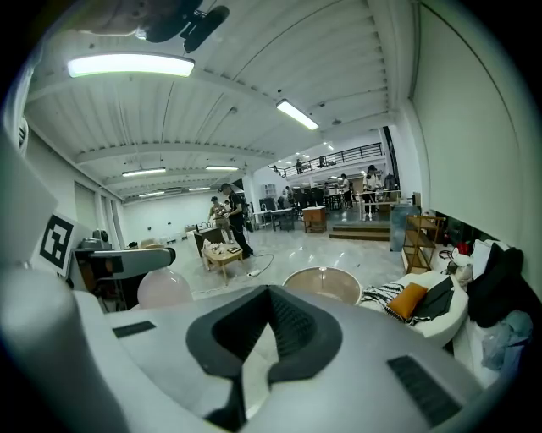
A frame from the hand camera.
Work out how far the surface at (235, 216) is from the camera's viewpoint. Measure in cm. The depth is 255 cm.
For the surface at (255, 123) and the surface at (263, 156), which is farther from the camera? The surface at (263, 156), I'd say.
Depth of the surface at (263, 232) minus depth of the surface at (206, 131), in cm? It's 274 cm farther away.
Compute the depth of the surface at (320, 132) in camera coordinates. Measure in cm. Depth: 303 cm.
